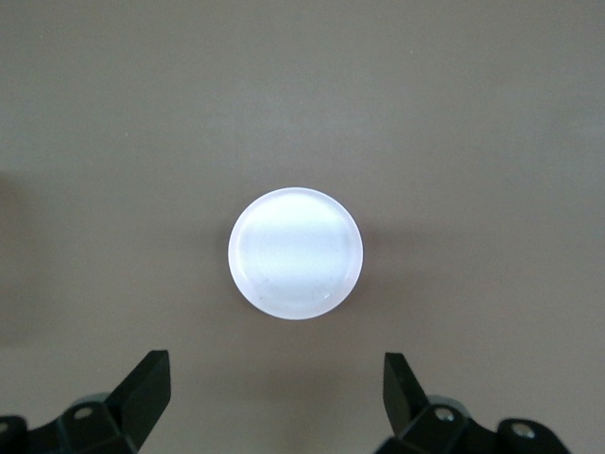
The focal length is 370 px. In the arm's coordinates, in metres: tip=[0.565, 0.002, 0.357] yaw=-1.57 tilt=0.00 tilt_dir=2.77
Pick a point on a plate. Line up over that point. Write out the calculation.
Plate: at (295, 241)
Going straight down, the gripper lands at: (295, 240)
Error right in the picture ≈ 0.001 m
Error up in the picture ≈ -0.002 m
Picture right, in the arm's axes = (cos(yaw), sin(yaw)) = (cos(-1.57), sin(-1.57)) = (0.001, -1.000)
Picture up, in the arm's axes = (-sin(yaw), cos(yaw)) = (1.000, 0.001)
Move = error right * picture right + error up * picture up = 0.001 * (0.001, -1.000) + (-0.002) * (1.000, 0.001) = (-0.002, -0.001) m
Target = tip + move = (0.565, 0.002) + (-0.002, -0.001) = (0.563, 0.001) m
Distance to move = sqrt((-0.002)^2 + (-0.001)^2) = 0.002 m
Lined up already (within 0.02 m)? 0.002 < 0.02, so yes
